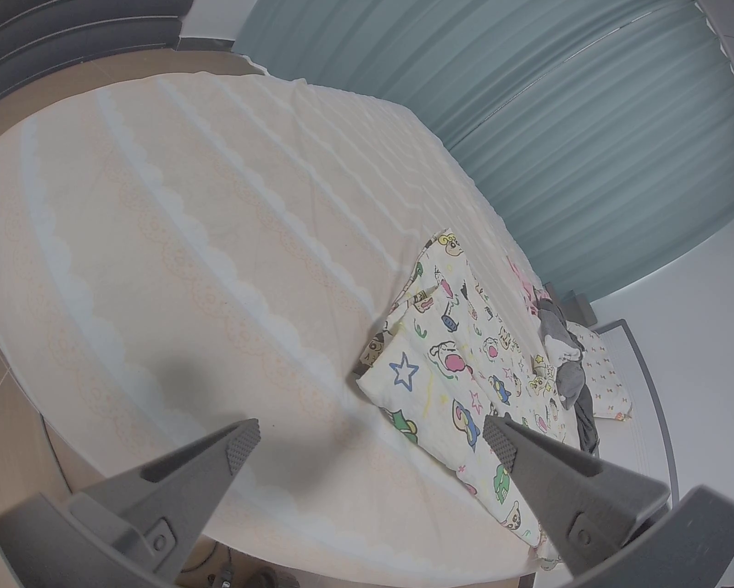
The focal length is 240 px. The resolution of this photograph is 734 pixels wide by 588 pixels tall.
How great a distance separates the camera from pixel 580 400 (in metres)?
0.686

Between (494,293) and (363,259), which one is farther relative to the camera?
(494,293)

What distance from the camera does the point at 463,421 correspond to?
0.166 meters

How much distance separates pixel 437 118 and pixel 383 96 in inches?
13.58

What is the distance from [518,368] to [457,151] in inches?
52.20

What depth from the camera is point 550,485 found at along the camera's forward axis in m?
0.043

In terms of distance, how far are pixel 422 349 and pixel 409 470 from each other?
100mm

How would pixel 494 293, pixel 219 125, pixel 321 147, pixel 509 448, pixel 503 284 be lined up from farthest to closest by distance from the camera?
pixel 503 284 → pixel 494 293 → pixel 321 147 → pixel 219 125 → pixel 509 448

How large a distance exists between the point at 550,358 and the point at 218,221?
2.700 ft

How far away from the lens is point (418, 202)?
408 millimetres

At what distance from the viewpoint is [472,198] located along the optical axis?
0.825 meters

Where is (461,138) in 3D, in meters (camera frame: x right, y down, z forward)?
(0.545, -0.909, 1.196)

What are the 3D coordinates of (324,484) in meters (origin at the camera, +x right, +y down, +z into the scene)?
(-0.025, 0.108, 0.111)

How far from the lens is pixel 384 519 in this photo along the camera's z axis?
0.119m

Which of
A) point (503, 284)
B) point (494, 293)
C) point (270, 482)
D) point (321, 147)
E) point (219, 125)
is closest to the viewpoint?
point (270, 482)

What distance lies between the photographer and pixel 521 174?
3.970ft

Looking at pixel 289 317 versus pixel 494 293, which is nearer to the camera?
pixel 289 317

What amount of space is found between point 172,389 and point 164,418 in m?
0.014

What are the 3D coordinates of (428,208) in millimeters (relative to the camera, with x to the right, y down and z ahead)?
(116, -163, 431)

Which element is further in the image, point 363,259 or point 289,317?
point 363,259

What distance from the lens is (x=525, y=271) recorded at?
0.956 m

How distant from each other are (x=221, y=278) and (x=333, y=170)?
20.9cm

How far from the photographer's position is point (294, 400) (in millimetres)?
126
